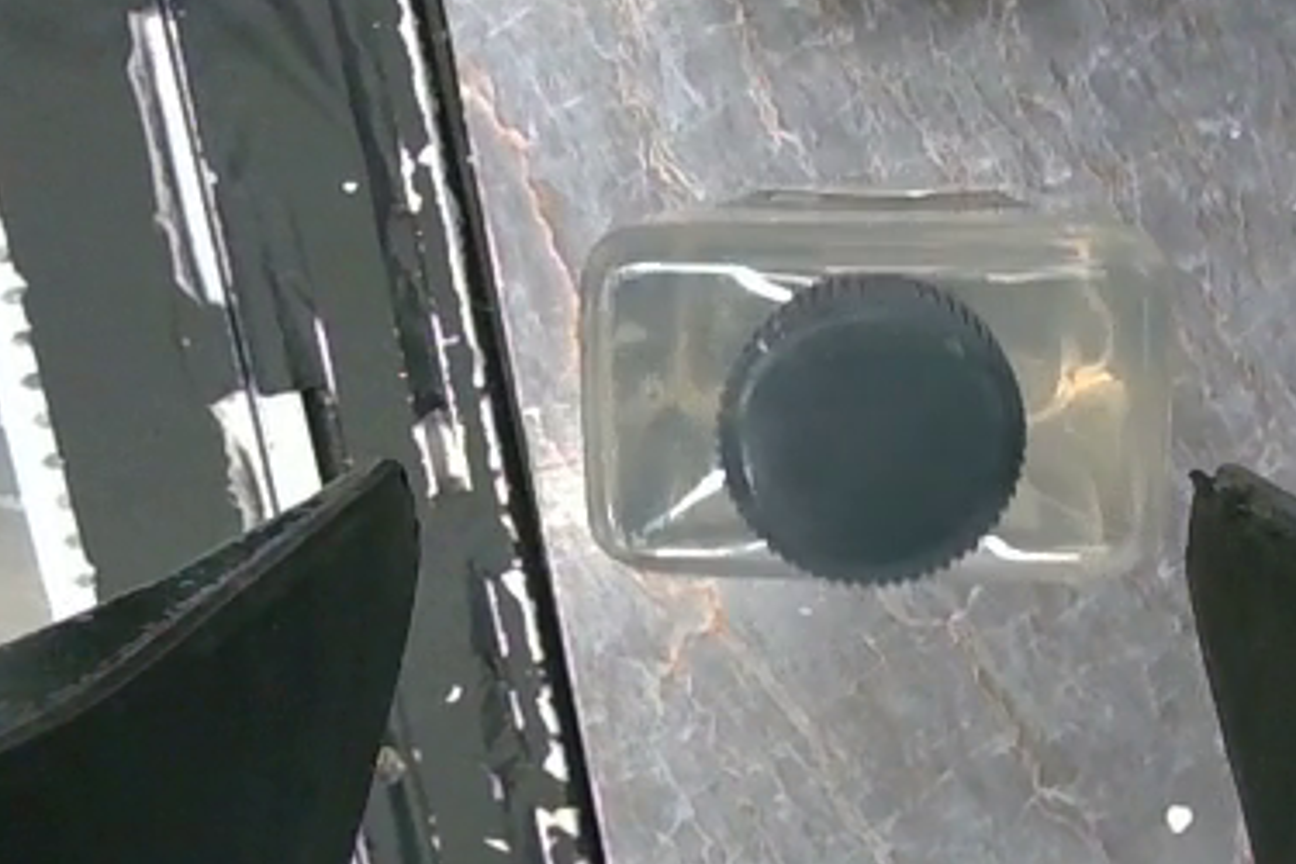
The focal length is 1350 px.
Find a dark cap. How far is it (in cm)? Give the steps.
Position in the image: (869, 406)
Endpoints: (872, 274), (872, 582)
Apparent size = 582 − 274 = 308 px
Real size ≈ 3.5 cm
Depth = focal length × real size / apparent size = 1350 × 3.5 / 308 = 15.3 cm
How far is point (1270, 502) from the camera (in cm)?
13.3
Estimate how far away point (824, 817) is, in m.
0.35
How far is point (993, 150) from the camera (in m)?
0.32
